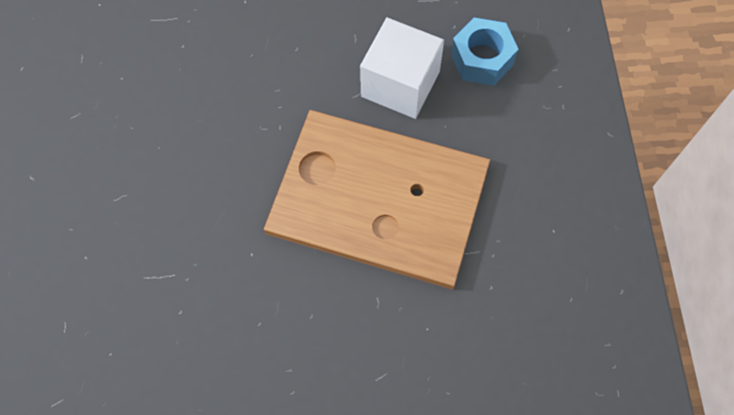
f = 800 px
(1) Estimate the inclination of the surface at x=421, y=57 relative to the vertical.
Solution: 90°
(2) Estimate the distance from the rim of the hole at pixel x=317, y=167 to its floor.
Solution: 0.2 in
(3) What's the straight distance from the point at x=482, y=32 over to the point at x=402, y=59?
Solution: 2.9 in
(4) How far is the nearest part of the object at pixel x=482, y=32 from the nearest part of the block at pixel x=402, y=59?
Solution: 0.5 in
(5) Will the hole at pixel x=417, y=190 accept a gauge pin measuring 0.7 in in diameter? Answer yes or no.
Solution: No
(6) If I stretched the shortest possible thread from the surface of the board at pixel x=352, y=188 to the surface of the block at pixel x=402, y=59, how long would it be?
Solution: 0.7 in
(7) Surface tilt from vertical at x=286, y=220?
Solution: 90°
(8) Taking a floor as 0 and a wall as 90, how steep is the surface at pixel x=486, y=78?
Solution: 90°
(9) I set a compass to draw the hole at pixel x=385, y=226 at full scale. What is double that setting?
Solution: 0.7 in
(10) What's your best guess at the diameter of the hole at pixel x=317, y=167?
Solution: 1.0 in
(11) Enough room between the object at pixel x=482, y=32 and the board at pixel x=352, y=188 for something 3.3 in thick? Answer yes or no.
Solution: No
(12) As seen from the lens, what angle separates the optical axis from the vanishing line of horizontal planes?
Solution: 68°
